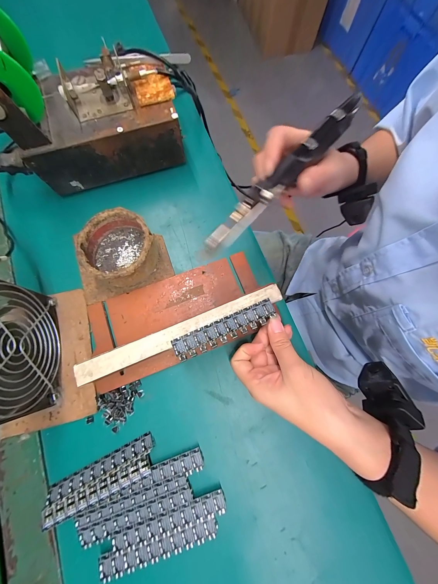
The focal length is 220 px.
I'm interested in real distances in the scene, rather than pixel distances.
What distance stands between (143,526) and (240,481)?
10.0 centimetres

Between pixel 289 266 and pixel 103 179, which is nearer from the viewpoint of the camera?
pixel 103 179

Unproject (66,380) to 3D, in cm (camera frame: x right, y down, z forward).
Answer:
(-16.9, 9.8, 24.7)

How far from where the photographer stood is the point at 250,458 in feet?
0.761

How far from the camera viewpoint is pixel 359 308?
0.266 meters

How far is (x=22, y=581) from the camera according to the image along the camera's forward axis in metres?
0.207

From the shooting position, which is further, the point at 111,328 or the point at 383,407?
the point at 111,328

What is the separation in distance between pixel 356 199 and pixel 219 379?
0.276 meters

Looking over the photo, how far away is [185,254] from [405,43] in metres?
1.823

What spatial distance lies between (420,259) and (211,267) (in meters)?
0.206

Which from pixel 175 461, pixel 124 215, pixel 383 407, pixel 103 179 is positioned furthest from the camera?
pixel 103 179

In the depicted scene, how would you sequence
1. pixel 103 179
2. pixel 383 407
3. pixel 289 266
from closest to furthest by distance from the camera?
pixel 383 407 < pixel 103 179 < pixel 289 266

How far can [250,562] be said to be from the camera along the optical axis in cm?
21.1

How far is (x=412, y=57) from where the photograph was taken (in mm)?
1164

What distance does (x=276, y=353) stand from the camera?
211 mm

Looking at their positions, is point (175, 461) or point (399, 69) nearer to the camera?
point (175, 461)

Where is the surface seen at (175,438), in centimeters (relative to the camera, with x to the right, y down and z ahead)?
(-4.7, 15.8, 23.9)

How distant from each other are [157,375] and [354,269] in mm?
263

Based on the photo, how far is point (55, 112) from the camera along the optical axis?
0.259 m

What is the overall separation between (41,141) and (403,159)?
37.8cm

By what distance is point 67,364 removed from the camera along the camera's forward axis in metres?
0.252

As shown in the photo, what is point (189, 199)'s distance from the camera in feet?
1.027

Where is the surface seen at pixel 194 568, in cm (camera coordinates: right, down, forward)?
(-2.4, 26.5, 21.3)
